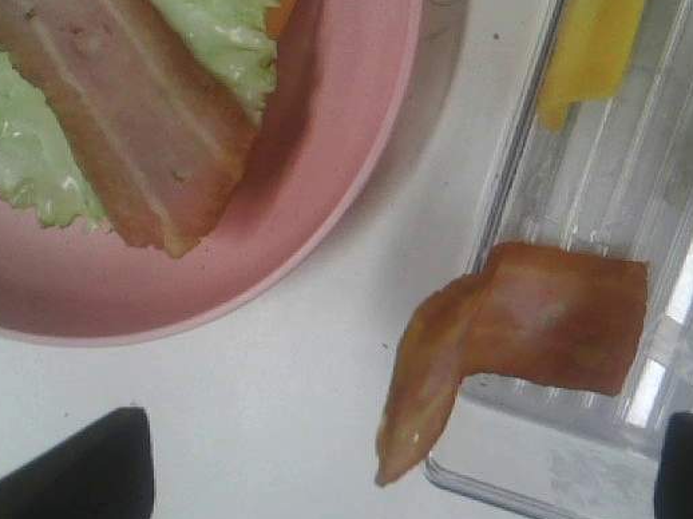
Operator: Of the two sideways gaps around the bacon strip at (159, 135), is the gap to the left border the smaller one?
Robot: yes
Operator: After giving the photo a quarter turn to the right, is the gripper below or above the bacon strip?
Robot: below
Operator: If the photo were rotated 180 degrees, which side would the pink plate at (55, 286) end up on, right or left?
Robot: right
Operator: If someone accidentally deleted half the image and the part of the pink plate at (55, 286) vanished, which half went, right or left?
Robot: left
